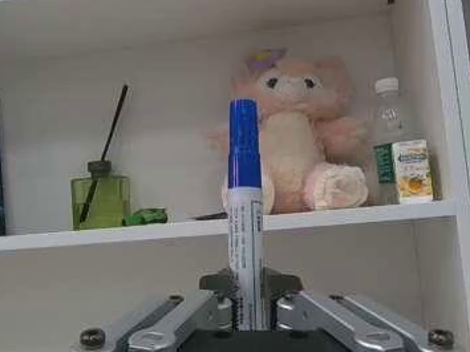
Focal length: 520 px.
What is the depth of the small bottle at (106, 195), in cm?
86.7
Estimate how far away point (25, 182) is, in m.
0.912
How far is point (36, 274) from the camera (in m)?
0.898
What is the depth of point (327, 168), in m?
0.680
